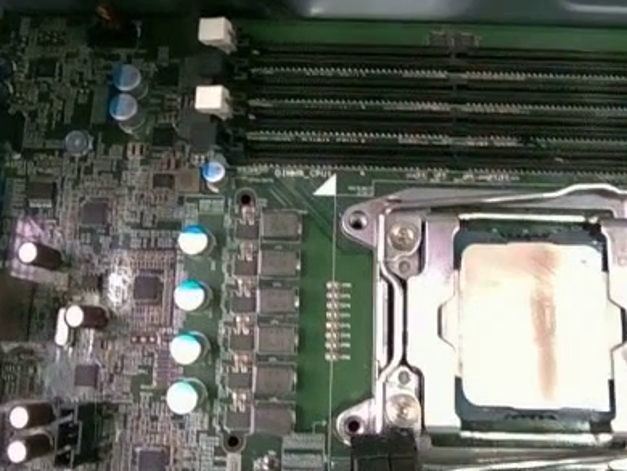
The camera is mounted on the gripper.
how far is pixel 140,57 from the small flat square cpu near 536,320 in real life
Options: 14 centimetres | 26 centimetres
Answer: 14 centimetres
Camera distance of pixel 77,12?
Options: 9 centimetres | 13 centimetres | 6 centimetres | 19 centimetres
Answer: 19 centimetres
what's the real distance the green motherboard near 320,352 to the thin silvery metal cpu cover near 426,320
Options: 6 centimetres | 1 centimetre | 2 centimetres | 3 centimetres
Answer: 3 centimetres
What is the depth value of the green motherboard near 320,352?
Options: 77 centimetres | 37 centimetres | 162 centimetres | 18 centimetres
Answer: 18 centimetres
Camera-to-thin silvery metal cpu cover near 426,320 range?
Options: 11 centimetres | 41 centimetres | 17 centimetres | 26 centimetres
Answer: 17 centimetres
